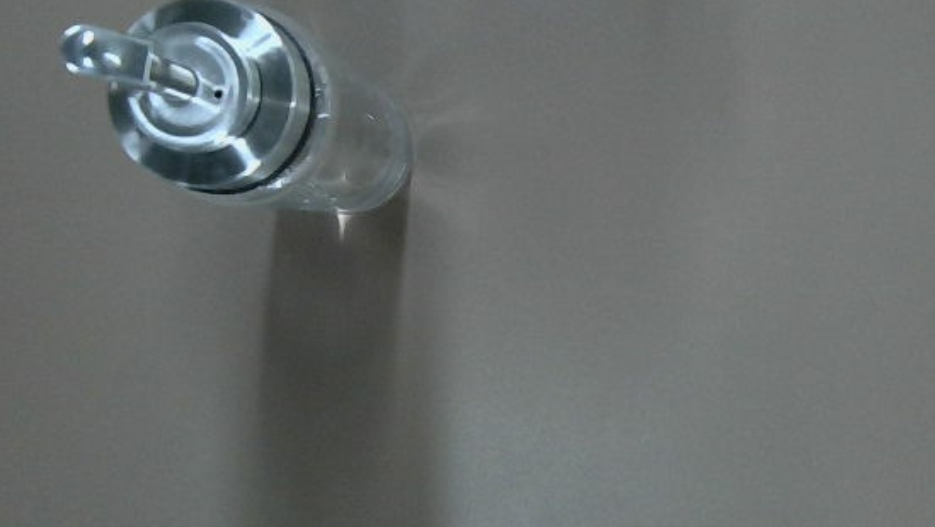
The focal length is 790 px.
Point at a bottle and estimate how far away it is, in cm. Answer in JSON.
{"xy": [229, 104], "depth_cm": 20.1}
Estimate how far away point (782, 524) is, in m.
0.362
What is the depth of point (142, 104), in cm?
20.2
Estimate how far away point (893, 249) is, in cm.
36.1
